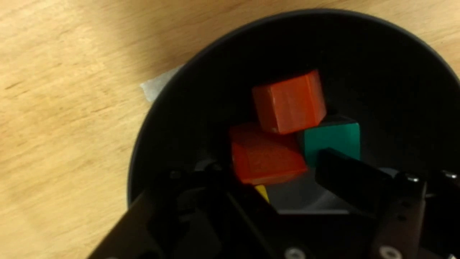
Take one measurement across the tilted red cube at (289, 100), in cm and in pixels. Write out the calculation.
Actual size ≈ 2.7 cm
Endpoints: (284, 80), (298, 130)
Size in the image = √((298 − 284)² + (130 − 80)²) = 52 px
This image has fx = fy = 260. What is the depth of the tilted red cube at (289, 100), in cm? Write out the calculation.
Distance = focal length × actual size ÷ size in the image = 260 × 2.7 ÷ 52 = 13.5 cm
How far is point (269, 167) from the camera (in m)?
0.142
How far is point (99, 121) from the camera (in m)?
0.175
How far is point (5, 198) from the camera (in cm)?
18.2
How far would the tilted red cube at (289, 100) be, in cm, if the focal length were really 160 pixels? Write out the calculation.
Distance = focal length × actual size ÷ size in the image = 160 × 2.7 ÷ 52 = 8.3 cm
